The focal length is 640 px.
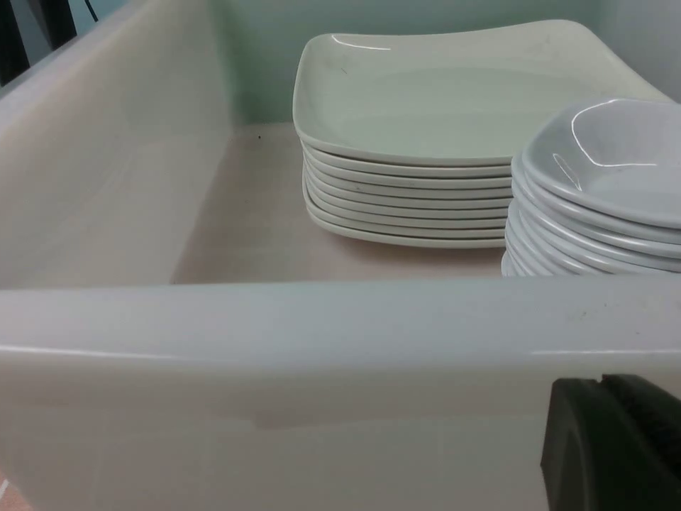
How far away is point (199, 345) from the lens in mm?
129

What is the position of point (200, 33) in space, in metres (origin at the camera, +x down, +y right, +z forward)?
(-0.175, -0.110, 0.510)

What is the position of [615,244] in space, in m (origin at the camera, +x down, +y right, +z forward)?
(-0.004, 0.105, 0.243)

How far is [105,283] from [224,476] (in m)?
0.18

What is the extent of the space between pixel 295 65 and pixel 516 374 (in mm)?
516

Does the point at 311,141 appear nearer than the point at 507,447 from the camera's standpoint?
No

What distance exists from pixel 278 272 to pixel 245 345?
291mm

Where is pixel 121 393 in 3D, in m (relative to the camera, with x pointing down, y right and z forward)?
(0.028, -0.045, 0.132)

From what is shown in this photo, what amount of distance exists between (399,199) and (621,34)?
0.966 ft

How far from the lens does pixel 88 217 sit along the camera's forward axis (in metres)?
0.31

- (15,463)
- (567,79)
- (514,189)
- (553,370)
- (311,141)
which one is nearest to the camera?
(553,370)

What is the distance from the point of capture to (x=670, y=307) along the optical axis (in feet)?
0.40

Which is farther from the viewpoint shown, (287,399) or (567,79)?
(567,79)

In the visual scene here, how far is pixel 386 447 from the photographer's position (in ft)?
0.48

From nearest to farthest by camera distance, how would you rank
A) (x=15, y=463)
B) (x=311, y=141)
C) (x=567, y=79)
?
(x=15, y=463) < (x=311, y=141) < (x=567, y=79)

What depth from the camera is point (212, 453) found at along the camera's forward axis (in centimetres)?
15.7

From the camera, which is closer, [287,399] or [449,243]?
[287,399]

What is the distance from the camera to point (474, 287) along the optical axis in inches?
5.21

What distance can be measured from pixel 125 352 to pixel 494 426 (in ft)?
0.25

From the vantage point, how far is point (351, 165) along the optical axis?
1.220ft

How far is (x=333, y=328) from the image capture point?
0.13 m

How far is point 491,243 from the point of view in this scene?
394 mm
